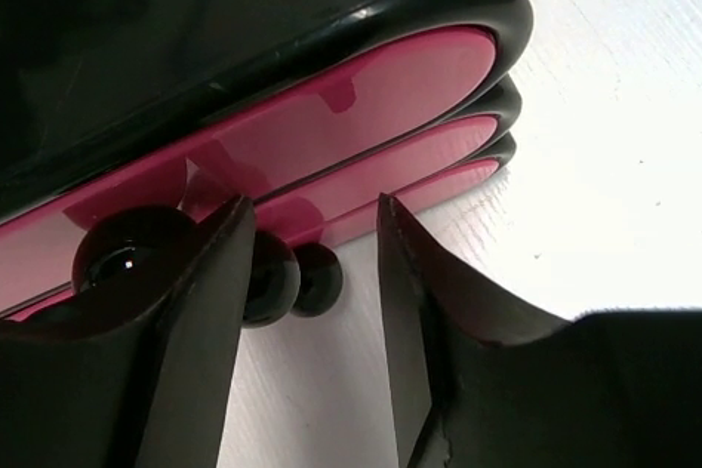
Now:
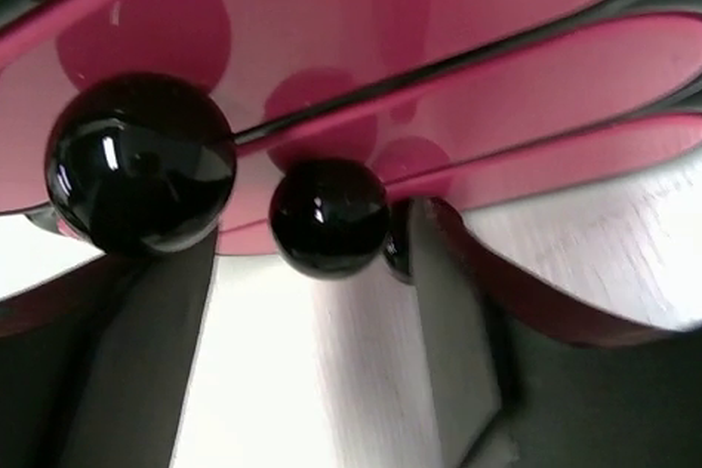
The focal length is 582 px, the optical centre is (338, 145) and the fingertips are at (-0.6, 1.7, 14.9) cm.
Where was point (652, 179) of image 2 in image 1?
[464, 200]
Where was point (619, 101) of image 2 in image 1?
[442, 162]
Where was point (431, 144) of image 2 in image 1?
[314, 211]
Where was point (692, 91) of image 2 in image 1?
[484, 148]
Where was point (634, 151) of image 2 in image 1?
[452, 186]
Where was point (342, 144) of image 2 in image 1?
[266, 225]
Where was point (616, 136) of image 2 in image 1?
[441, 180]
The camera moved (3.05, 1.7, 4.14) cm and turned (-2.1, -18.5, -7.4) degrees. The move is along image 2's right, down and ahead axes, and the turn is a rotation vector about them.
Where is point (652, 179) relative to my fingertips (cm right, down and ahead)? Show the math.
In image 1: (464, 200)
Lens distortion: small
Corrected for the turn = (464, 200) rotated by (2.1, 18.5, 7.4) degrees = (674, 215)
Parallax in y = 215 - 179 = 36 px
Pixels from centre = 215 - 145 = 70 px
Depth = (focal length * move down - pixels from centre * move ahead) / parallax = (582 * 1.7 - 70 * 4.14) / 36 = (989.4 - 289.8) / 36 = 699.6 / 36 = 19.4 cm
Right of the camera = (x - centre x) * depth / focal length = (652 - 338) * 19.4 / 582 = 10.5 cm
Down from the camera = (y - centre y) * depth / focal length = (179 - 145) * 19.4 / 582 = 1.1 cm
Offset = (right, down, depth) - fingertips = (10.5, 1.1, 19.4) - (-0.6, 1.7, 14.9) = (11.1, -0.6, 4.5) cm
Between the fingers? no
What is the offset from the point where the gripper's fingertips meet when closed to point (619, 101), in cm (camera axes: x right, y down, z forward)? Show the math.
In image 1: (442, 162)
Lens distortion: small
Corrected for the turn = (442, 162) rotated by (2.1, 18.5, 7.4) degrees = (653, 169)
Parallax in y = 169 - 101 = 68 px
Pixels from centre = 169 - 145 = 24 px
Depth = (focal length * move down - pixels from centre * move ahead) / parallax = (582 * 1.7 - 24 * 4.14) / 68 = (989.4 - 99.36) / 68 = 890.04 / 68 = 13.1 cm
Right of the camera = (x - centre x) * depth / focal length = (619 - 338) * 13.1 / 582 = 6.3 cm
Down from the camera = (y - centre y) * depth / focal length = (101 - 145) * 13.1 / 582 = -1.0 cm
Offset = (right, down, depth) - fingertips = (6.3, -1.0, 13.1) - (-0.6, 1.7, 14.9) = (6.9, -2.7, -1.8) cm
Between the fingers? no
